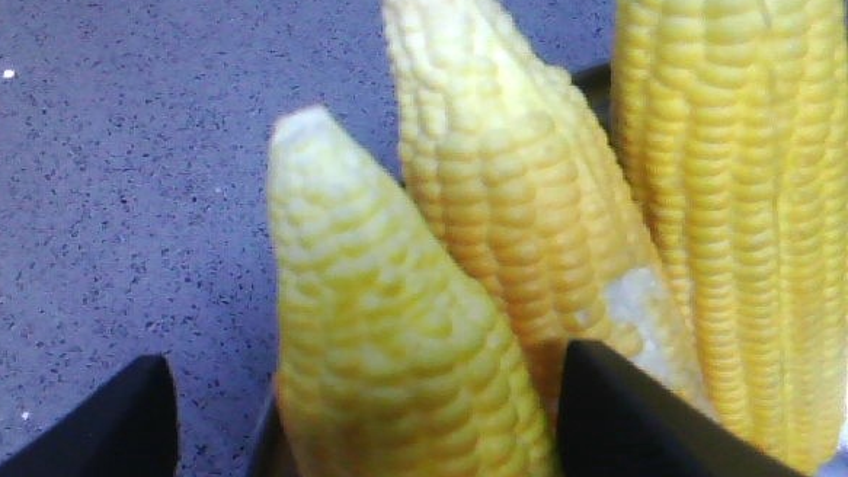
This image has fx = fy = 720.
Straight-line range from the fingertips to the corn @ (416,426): 23 millimetres.
